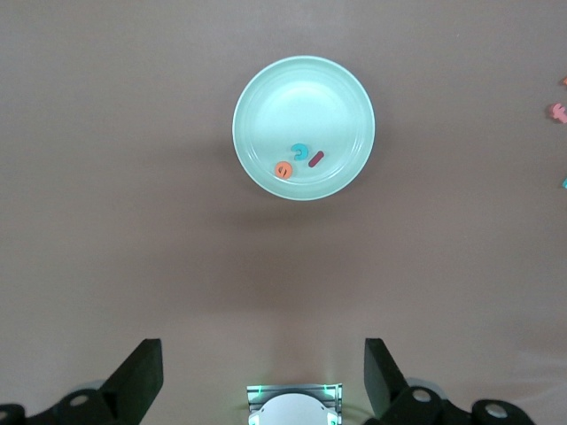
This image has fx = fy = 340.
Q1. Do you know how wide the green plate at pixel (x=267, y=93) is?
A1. That'd be about 198 mm.

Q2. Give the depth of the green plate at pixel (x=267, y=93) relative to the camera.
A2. About 474 mm.

